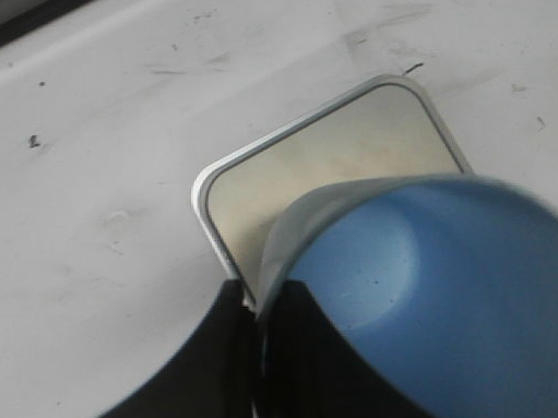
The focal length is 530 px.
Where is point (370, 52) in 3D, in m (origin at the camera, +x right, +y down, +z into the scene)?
(0.057, -0.098, 0.336)

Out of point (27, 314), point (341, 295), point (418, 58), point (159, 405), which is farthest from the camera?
point (418, 58)

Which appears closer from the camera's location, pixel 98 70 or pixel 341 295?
pixel 341 295

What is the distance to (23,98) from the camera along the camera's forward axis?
31.9cm

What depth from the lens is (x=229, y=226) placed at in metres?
0.282

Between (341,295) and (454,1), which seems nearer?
(341,295)

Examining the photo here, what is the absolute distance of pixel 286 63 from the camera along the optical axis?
0.330m

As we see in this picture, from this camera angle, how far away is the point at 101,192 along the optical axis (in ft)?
1.038

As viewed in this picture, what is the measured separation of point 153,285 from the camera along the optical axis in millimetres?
314

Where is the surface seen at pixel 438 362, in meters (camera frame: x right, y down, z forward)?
(0.051, 0.049, 0.174)

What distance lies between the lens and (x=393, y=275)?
0.655 feet

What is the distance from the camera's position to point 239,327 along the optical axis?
0.324 ft

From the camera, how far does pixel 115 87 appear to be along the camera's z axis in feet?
1.060

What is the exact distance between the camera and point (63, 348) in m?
0.306

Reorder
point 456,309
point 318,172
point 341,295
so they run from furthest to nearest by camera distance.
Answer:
point 318,172 > point 341,295 > point 456,309

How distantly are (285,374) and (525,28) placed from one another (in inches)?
12.99

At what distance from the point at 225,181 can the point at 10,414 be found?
17.8 centimetres

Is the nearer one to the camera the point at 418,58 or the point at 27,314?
the point at 27,314

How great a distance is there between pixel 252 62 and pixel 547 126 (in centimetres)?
18.8

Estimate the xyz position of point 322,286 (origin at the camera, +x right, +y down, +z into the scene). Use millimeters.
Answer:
(17, 29, 204)

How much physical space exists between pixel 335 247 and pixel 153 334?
155 mm

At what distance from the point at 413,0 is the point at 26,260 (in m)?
0.285
